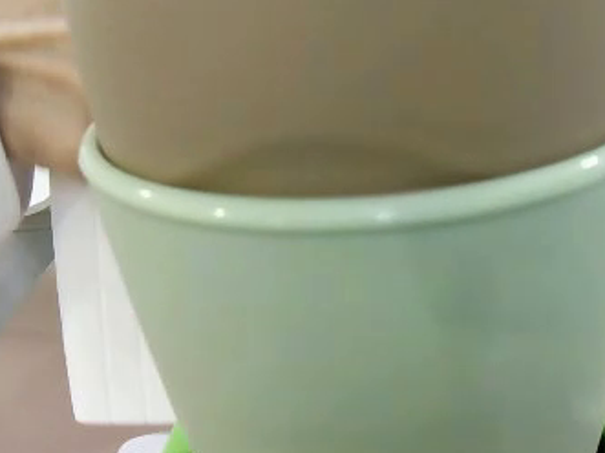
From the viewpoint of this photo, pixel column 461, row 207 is 5.9 centimeters away.
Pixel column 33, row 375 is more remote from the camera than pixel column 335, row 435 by 51.1 centimeters.
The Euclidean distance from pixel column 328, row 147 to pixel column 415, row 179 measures 0.9 centimeters.
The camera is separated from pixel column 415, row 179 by 6.0 centimeters.
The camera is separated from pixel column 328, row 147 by 6.0 centimeters.
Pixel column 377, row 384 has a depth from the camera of 7.0 centimeters.
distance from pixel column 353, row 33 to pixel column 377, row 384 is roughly 3.7 centimeters
